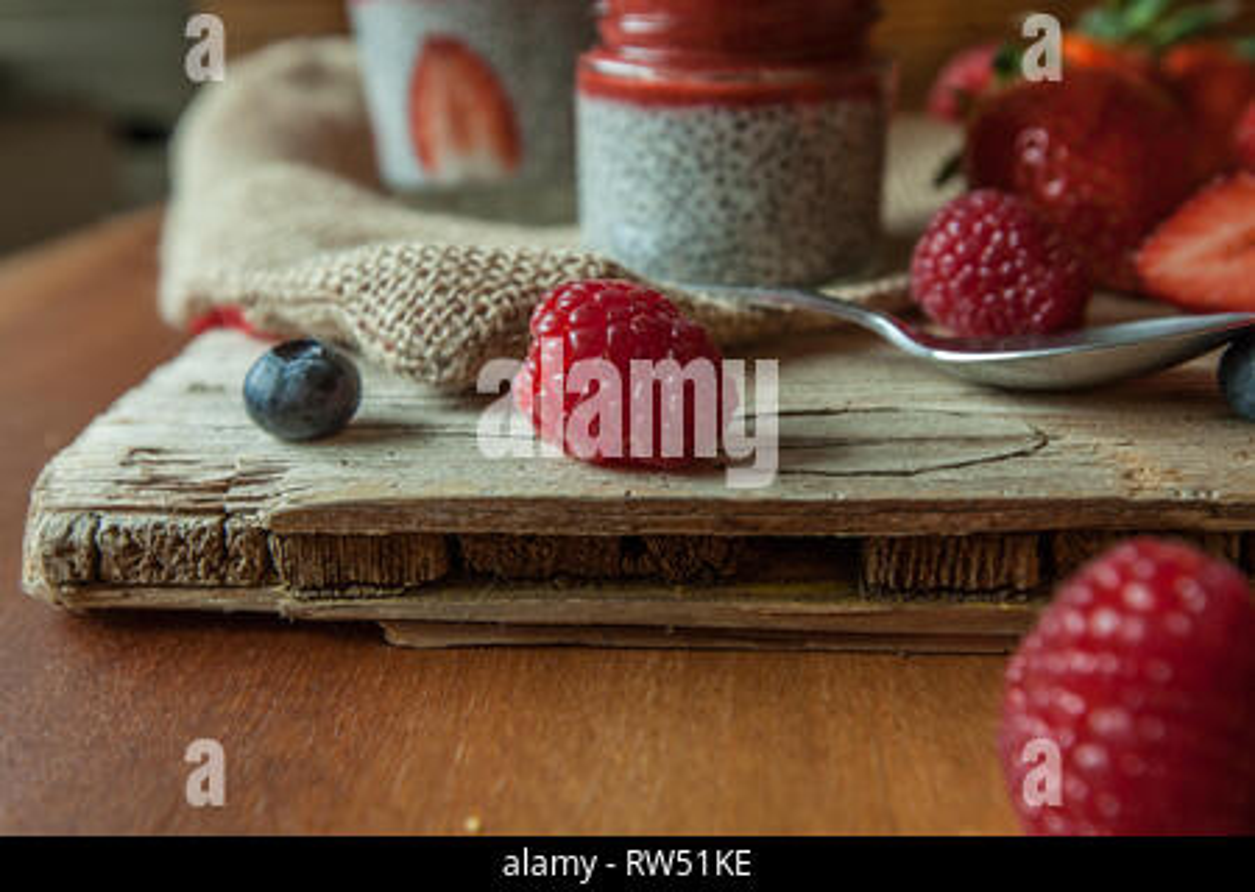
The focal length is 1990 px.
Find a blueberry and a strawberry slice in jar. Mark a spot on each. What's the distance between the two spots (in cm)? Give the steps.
Blueberry: pixel (302, 391), depth: about 24.0 cm
Strawberry slice in jar: pixel (461, 115), depth: about 35.1 cm
Difference in the image plane: about 5.3 cm
Depth difference = 35.1 - 24.0 = 11.1 cm
Distance = sqrt(difference in the image plane^2 + depth difference^2) = sqrt(5.3^2 + 11.1^2) = 12.3 cm
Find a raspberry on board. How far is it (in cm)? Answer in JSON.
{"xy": [623, 377], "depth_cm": 23.2}
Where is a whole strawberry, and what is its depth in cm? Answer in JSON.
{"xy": [1086, 160], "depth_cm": 29.7}
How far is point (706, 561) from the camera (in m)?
0.230
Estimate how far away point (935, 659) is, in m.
0.228
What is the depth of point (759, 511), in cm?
22.4
